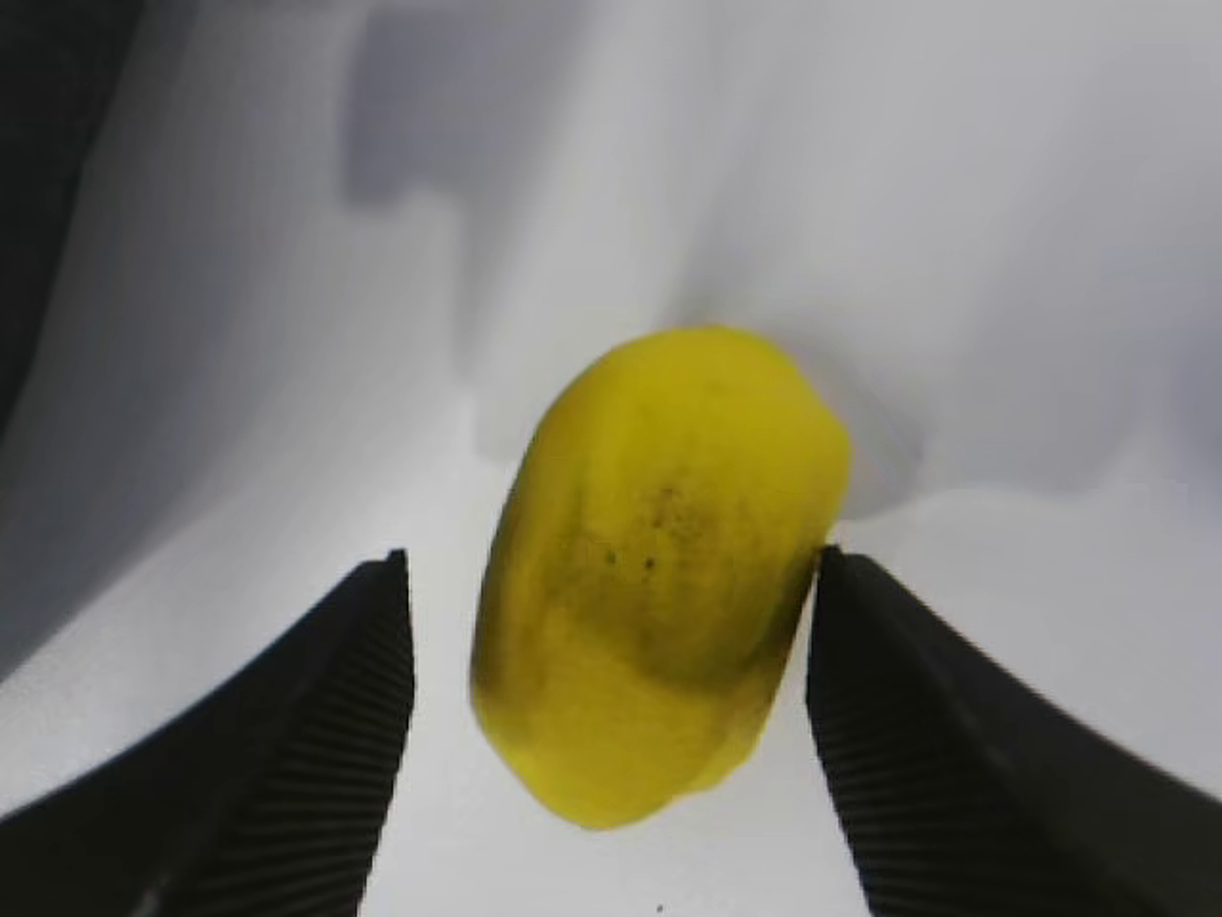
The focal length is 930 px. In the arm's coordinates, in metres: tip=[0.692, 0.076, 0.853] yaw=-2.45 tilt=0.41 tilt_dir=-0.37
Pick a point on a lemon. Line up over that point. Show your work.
Lemon: pixel (661, 574)
Spot straight below the gripper: (606, 620)
Error right in the image ≈ 0.008 m
Error up in the image ≈ 0.008 m
Image right, in the arm's axes = (cos(yaw), sin(yaw)) = (cos(-2.45), sin(-2.45)) = (-0.770, -0.638)
Image up, in the arm's axes = (-sin(yaw), cos(yaw)) = (0.638, -0.770)
Move = error right × image right + error up × image up = 0.008 × (-0.770, -0.638) + 0.008 × (0.638, -0.770) = (-0.001, -0.011) m
New position = tip + move = (0.692, 0.076) + (-0.001, -0.011) = (0.691, 0.065) m
Distance to move = √((-0.001)² + (-0.011)²) = 0.011 m
Lined up already (within 0.02 m)? 0.011 < 0.02, so yes
